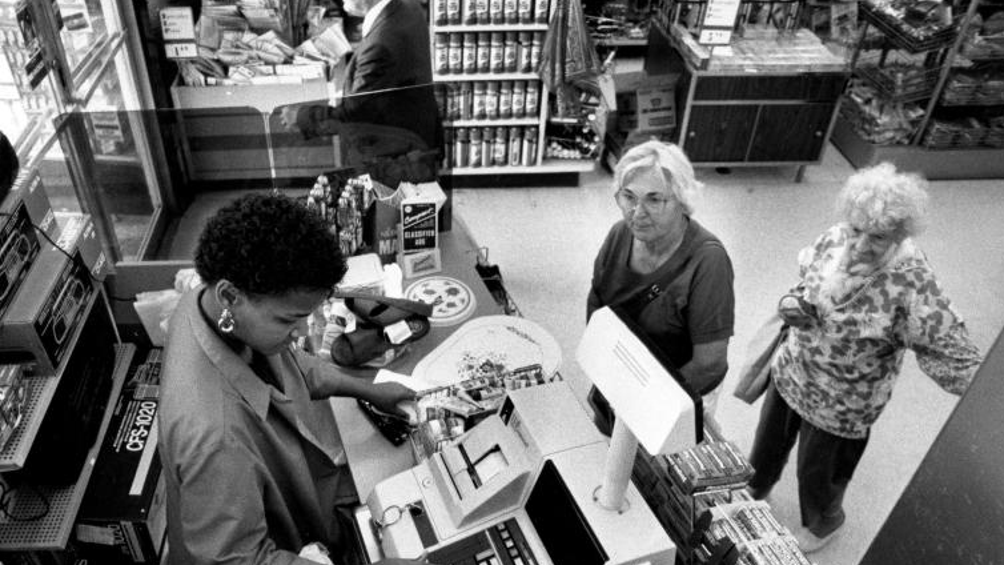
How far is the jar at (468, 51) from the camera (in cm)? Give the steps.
Edge pixels: (469, 33), (469, 73)
True size ≈ 29.9 cm
Size in the image = 73 - 33 = 40 px
Focal length ≈ 780 px
Distance from the camera = focal length × true size / size in the image = 780 × 29.9 / 40 = 583.0 cm
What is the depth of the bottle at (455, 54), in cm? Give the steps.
Edge pixels: (455, 33), (455, 74)
True size ≈ 30.4 cm
Size in the image = 74 - 33 = 41 px
Distance from the camera = focal length × true size / size in the image = 780 × 30.4 / 41 = 578.3 cm
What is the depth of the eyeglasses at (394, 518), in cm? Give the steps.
Edge pixels: (373, 519), (423, 513)
True size ≈ 13.4 cm
Size in the image = √((423 - 373)² + (519 - 513)²) = 50 px
Distance from the camera = focal length × true size / size in the image = 780 × 13.4 / 50 = 209.0 cm
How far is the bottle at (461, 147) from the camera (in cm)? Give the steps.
Edge pixels: (462, 127), (462, 168)
True size ≈ 32.3 cm
Size in the image = 168 - 127 = 41 px
Distance from the camera = focal length × true size / size in the image = 780 × 32.3 / 41 = 614.5 cm
